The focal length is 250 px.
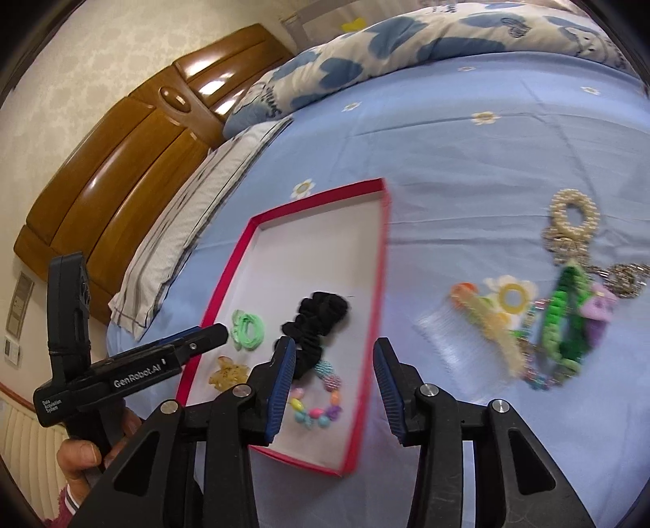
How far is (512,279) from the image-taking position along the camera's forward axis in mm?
158

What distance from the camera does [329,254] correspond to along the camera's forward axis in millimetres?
272

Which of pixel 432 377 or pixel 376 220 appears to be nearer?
pixel 432 377

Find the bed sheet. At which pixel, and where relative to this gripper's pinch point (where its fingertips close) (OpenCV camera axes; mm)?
(447, 142), offset (157, -223, 148)

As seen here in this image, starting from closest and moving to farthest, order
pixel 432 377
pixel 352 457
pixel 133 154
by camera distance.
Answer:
pixel 352 457 < pixel 432 377 < pixel 133 154

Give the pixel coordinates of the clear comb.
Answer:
[459, 337]

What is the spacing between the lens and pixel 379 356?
10.7 centimetres

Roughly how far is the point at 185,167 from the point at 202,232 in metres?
0.524

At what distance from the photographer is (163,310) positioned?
1.367ft

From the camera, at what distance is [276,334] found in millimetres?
244

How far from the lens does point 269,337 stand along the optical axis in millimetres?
246

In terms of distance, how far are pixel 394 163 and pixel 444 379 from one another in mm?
275

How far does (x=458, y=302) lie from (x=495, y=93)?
424 mm

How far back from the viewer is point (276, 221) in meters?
0.357

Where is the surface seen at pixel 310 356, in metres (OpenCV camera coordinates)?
(-0.016, 0.061, 0.190)

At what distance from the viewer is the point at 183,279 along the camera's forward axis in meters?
0.447

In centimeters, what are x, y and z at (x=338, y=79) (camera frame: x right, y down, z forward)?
(2.3, -62.2, 59.8)

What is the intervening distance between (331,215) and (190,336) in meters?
0.218

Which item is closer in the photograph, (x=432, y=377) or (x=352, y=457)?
(x=352, y=457)
